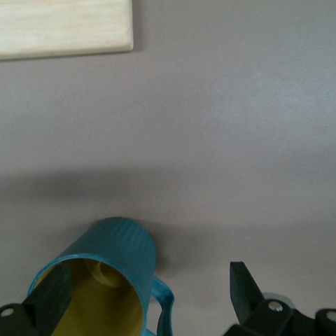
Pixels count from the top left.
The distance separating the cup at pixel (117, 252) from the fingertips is 4cm.
